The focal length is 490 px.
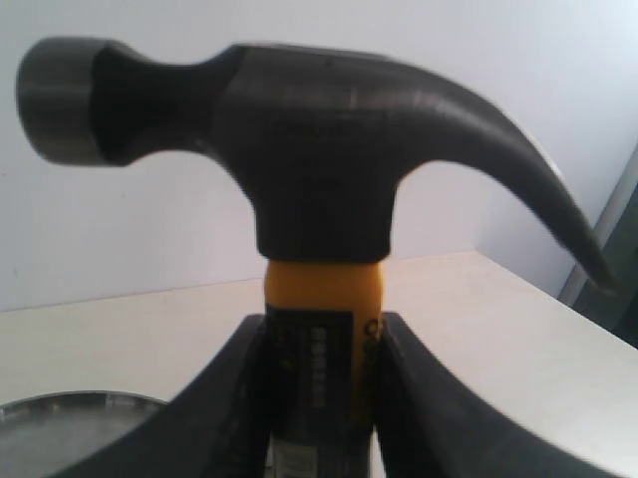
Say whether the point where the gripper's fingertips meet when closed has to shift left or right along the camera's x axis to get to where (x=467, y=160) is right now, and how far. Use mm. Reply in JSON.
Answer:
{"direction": "right", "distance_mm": 24}

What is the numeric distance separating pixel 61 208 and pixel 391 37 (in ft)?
1.352

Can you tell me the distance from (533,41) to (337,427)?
2.616 ft

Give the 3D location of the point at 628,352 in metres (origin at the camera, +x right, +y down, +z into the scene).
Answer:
(0.482, 0.209, 0.767)

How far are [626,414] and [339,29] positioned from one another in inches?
22.71

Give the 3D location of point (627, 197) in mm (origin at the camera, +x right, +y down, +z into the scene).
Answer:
(765, -48, 1222)

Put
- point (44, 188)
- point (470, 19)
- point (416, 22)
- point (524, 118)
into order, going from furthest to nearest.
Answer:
point (524, 118), point (470, 19), point (416, 22), point (44, 188)

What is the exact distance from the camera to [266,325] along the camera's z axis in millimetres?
98

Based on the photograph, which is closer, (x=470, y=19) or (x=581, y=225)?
(x=581, y=225)

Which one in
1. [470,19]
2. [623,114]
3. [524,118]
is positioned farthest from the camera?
[623,114]

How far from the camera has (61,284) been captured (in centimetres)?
50.5

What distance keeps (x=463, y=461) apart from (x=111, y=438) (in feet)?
1.285

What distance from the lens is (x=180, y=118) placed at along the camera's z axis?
8.0 centimetres

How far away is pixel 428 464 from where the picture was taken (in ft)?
0.208

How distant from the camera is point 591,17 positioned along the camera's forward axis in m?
0.814

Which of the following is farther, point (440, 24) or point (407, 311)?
point (407, 311)

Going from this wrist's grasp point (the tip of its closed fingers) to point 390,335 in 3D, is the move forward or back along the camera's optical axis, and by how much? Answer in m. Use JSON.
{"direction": "back", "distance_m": 0.019}

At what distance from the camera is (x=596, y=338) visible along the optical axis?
78.5 cm

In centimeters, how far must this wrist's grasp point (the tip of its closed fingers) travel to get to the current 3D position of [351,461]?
2.6

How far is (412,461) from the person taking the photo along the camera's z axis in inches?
2.90

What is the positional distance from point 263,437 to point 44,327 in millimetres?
460

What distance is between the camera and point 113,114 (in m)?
0.079

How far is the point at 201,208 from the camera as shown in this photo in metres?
0.558

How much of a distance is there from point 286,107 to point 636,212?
149.4cm

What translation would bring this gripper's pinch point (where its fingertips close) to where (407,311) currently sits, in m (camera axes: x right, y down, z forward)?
(0.125, 0.101, 0.573)

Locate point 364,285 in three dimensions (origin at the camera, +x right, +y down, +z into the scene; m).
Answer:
(0.009, 0.013, 0.092)
